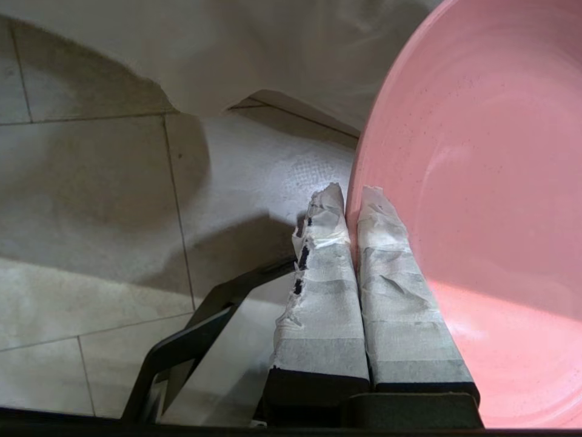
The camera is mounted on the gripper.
Q1. Camera-to-pixel (194,394) range? I need it in inches.
A1. 17.8 in

Q2. Of the two, pixel (530,74) and pixel (67,141), which is closest to the camera?
A2. Pixel (530,74)

Q3. Who is nearer to the camera, pixel (96,328) or pixel (509,223)?
A3. Pixel (509,223)

Q4. Are the camera and pixel (510,257) separated by more than 10 in?
A4. No

Q5. Say the depth of pixel (409,165). I need it in inches.
A5. 5.9 in

Q6. what's the real distance pixel (194,394) to pixel (530,74)
I need it in inches.
A6. 17.5 in

